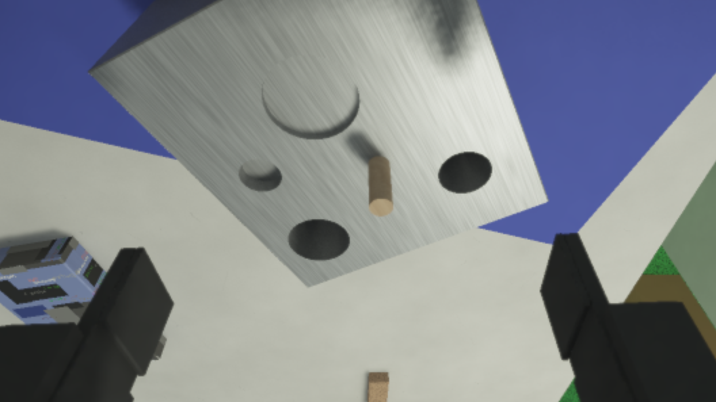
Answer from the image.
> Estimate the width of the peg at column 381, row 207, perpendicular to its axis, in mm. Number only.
8
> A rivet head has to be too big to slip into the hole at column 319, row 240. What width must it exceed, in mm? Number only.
24
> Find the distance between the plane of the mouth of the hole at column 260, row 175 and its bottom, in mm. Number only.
6
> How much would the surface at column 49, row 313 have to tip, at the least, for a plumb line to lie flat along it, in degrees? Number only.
90
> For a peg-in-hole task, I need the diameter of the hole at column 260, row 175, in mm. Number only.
15
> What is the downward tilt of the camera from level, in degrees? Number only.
47
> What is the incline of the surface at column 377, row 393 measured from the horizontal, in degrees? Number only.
0
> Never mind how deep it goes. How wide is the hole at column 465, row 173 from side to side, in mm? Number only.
20
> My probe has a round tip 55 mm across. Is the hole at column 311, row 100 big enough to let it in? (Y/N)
N.
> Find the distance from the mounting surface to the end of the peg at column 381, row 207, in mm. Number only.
22
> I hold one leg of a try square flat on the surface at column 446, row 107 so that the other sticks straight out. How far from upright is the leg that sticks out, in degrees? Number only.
0
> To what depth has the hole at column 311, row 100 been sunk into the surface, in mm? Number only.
3
